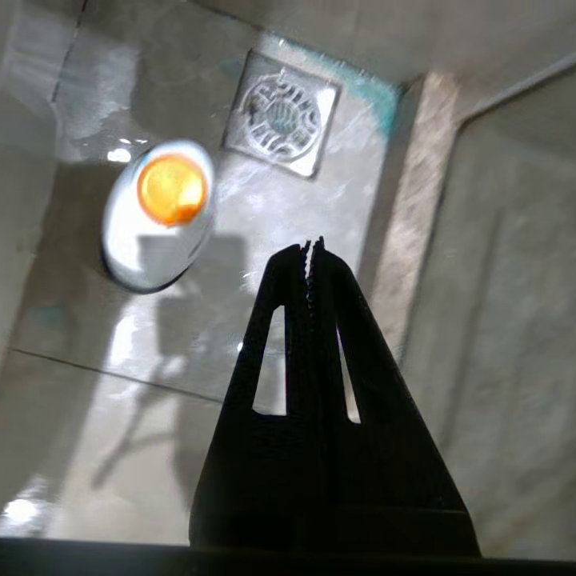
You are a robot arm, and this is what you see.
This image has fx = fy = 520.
Prompt: What's the actual width across the square drain @ (283, 121), in metres?
Response: 0.101 m.

Prompt: Give me the range from the camera to the square drain @ (283, 121). Answer in metres.
Response: 0.533 m.

